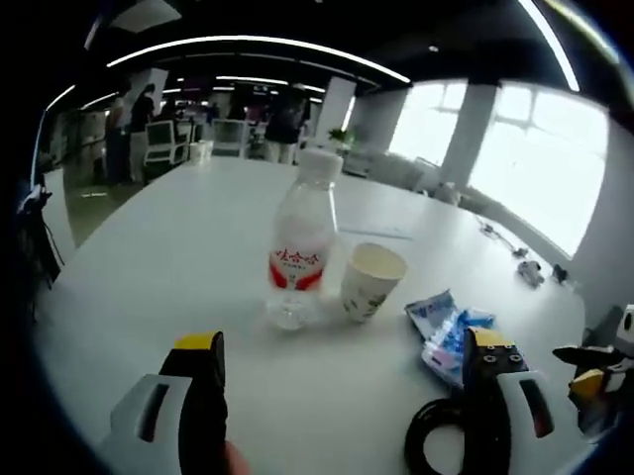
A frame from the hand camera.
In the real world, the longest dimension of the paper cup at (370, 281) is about 0.09 metres.
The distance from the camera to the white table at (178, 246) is 0.26 metres.
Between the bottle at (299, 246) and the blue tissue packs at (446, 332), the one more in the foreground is the bottle.
